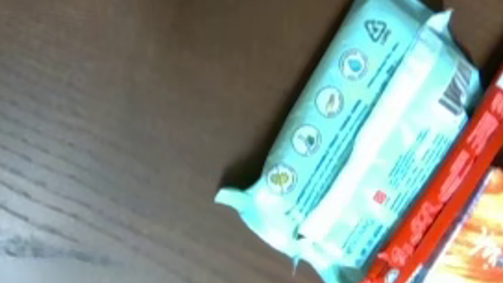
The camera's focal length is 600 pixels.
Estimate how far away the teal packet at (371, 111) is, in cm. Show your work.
Real span ≈ 12.4 cm
Edge pixels: (280, 251), (437, 13)
Span in the image = √((437 − 280)² + (251 − 13)²) = 285 px
Depth = focal length × real span / span in the image = 600 × 12.4 / 285 = 26.1 cm
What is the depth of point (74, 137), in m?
0.263
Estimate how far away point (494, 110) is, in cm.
26.0
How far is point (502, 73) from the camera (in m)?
0.262
